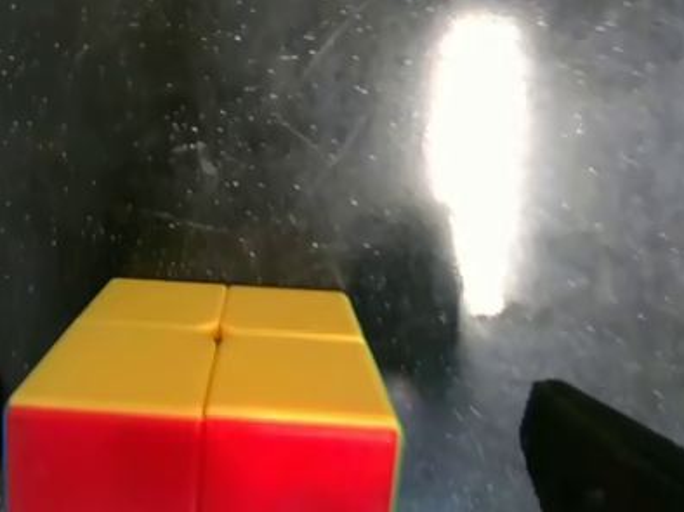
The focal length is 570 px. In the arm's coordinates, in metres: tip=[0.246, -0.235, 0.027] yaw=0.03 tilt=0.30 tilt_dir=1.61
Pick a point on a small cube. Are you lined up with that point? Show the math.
Small cube: at (105, 410)
Spot straight below the gripper: (274, 379)
Gap right in the image: about -0.021 m
Gap up in the image: about 0.010 m, after correcting for the viewing angle (in raw pixels, the point is below the landing spot)
Image right, in the arm's axes = (cos(yaw), sin(yaw)) = (cos(0.03), sin(0.03)) = (1.000, 0.030)
Image up, in the arm's axes = (-sin(yaw), cos(yaw)) = (-0.030, 1.000)
Move = gap right * image right + gap up * image up = -0.021 * (1.000, 0.030) + 0.010 * (-0.030, 1.000) = (-0.021, 0.009) m
New position = tip + move = (0.246, -0.235) + (-0.021, 0.009) = (0.225, -0.226) m
Length of the move = sqrt((-0.021)^2 + 0.009^2) = 0.023 m
Lined up (within 0.02 m)? 0.023 >= 0.02, so no
